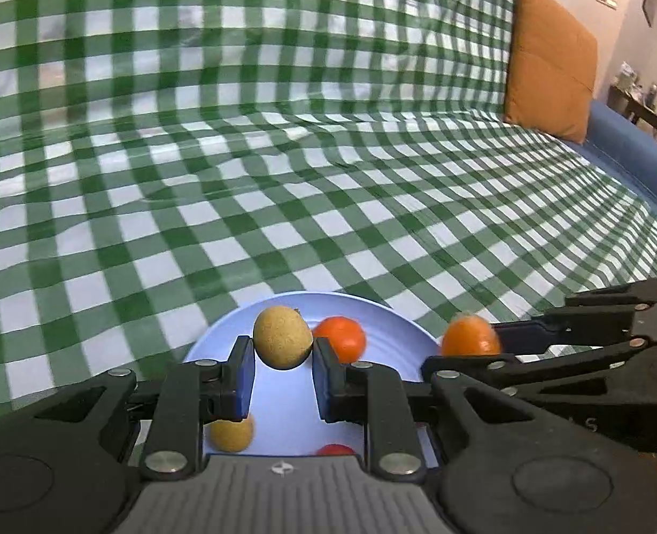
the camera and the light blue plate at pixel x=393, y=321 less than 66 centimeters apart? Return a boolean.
true
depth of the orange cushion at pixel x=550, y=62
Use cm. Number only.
90.5
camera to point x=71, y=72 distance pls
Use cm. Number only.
35.8
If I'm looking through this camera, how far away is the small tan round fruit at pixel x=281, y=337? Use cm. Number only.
14.9
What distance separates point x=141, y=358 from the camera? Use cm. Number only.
24.4
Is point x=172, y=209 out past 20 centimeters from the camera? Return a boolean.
true
